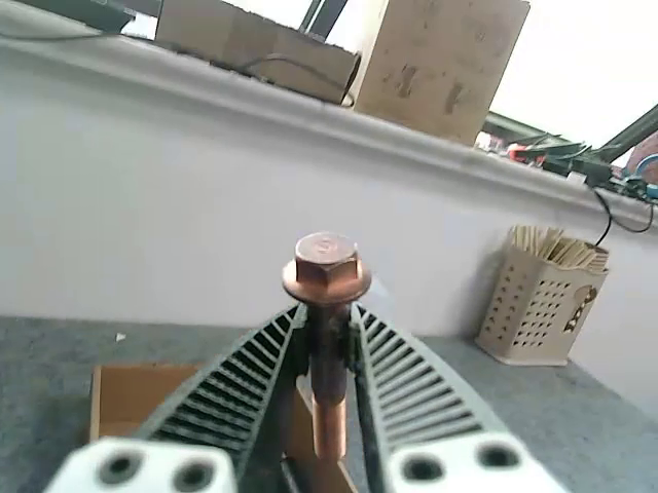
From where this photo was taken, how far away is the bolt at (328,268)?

10.6cm

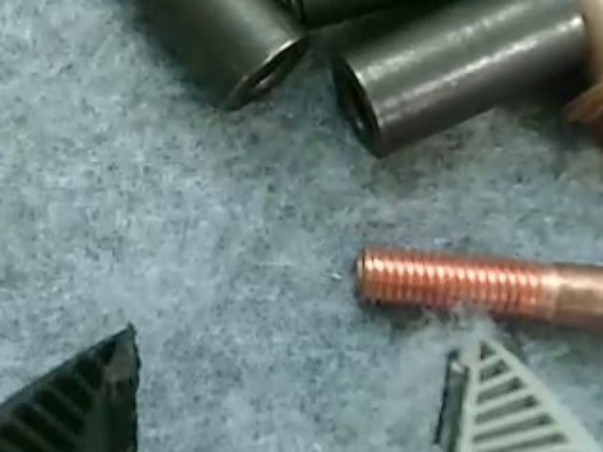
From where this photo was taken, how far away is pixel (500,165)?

13.8cm

